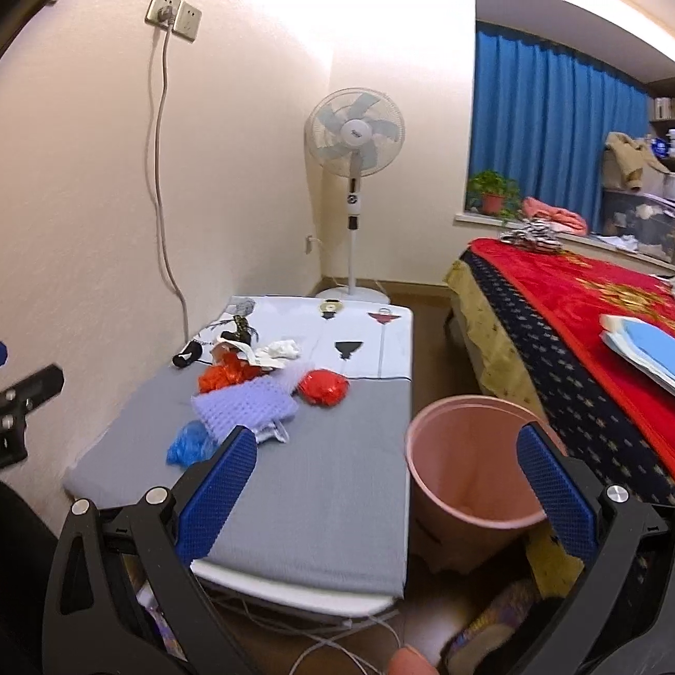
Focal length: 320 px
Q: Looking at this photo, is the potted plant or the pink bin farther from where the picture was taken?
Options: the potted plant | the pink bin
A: the potted plant
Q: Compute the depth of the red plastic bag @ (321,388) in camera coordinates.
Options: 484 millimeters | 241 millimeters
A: 484 millimeters
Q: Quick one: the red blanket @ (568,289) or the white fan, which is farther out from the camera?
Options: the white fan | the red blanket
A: the white fan
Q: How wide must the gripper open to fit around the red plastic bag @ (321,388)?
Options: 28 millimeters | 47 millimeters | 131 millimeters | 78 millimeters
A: 78 millimeters
